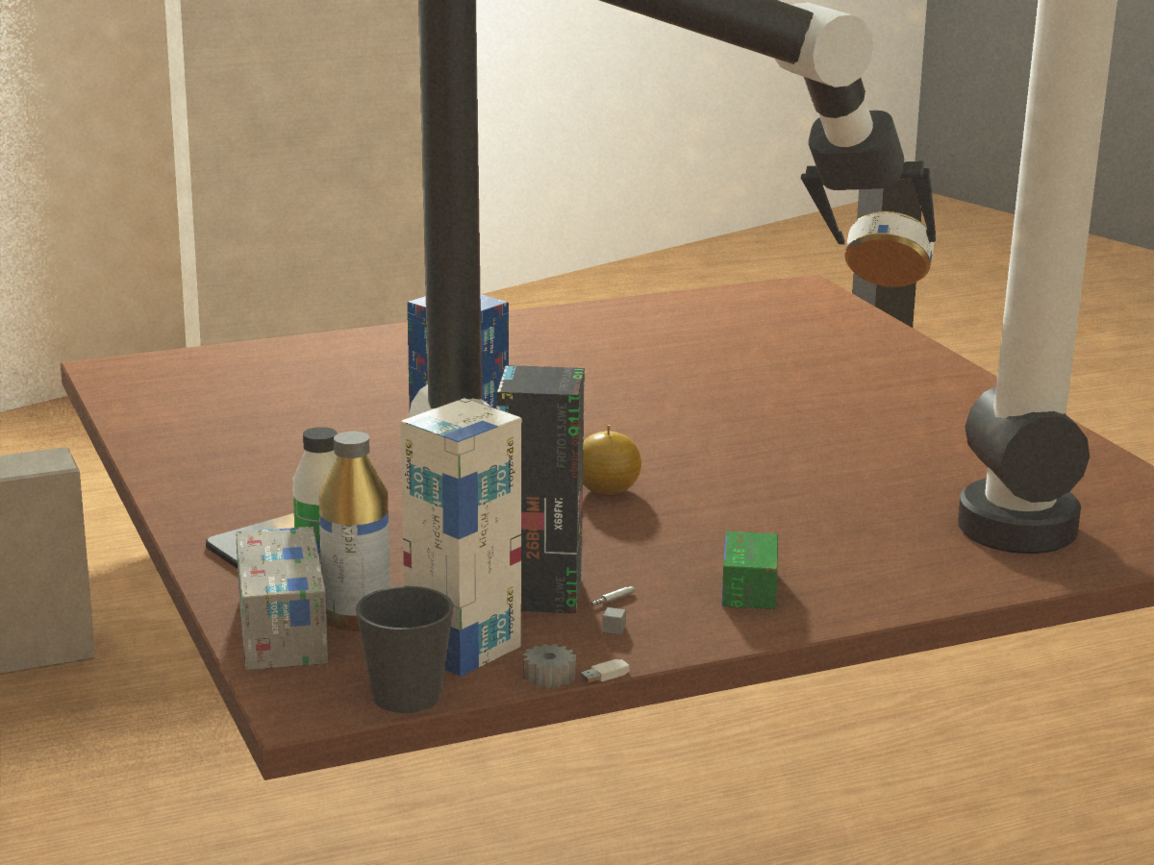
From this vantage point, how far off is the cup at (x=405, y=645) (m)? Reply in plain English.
Looks like 1.59 m.
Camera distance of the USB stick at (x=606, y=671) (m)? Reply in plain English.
1.68 m, roughly.
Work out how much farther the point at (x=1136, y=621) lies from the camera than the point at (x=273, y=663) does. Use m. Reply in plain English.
Approximately 1.59 m.
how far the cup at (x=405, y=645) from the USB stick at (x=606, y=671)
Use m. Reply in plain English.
Best guess: 0.18 m.
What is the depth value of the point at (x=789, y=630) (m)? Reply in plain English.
About 1.77 m from the camera.
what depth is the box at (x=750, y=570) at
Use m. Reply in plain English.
About 1.80 m from the camera.
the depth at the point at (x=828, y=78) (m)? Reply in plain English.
I'd estimate 1.76 m.
